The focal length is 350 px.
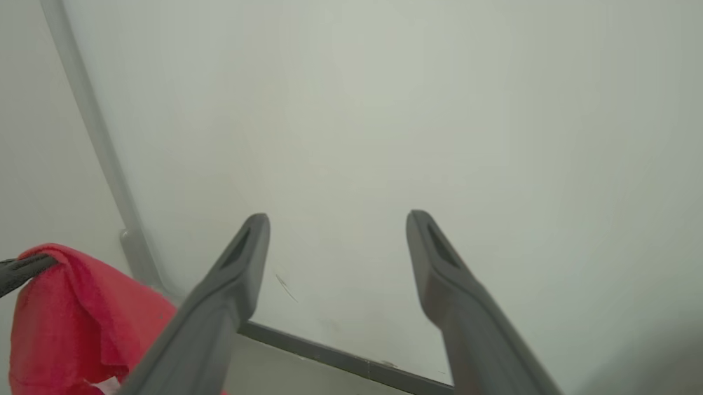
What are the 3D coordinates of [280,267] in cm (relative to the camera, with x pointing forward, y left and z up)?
(60.5, 12.6, -12.6)

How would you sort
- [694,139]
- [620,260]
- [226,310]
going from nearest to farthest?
[226,310]
[694,139]
[620,260]

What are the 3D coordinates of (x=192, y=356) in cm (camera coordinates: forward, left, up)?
(6.1, 3.0, -3.0)

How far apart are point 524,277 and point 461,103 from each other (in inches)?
8.93

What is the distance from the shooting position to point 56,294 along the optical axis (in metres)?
0.207

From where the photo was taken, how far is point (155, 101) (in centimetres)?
55.2

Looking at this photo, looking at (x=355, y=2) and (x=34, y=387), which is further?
(x=355, y=2)

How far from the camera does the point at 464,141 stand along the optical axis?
395mm

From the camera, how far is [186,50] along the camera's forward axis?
486 millimetres

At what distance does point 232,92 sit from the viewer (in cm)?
48.8

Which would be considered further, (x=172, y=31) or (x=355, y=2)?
(x=172, y=31)

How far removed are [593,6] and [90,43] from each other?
701 mm

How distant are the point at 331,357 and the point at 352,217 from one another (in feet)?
1.053

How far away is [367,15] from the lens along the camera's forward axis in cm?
37.7

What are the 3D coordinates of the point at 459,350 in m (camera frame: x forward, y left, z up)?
(0.074, -0.023, -0.032)

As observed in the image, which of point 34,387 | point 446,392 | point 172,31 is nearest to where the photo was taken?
point 34,387

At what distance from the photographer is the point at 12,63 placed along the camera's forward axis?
0.480m

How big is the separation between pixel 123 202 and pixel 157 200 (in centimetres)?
8.1

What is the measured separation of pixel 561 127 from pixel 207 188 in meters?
0.517

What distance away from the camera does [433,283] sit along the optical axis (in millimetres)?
88

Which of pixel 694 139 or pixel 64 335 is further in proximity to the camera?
pixel 694 139

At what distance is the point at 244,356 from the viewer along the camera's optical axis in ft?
2.265

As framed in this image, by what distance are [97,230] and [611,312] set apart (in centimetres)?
82.3
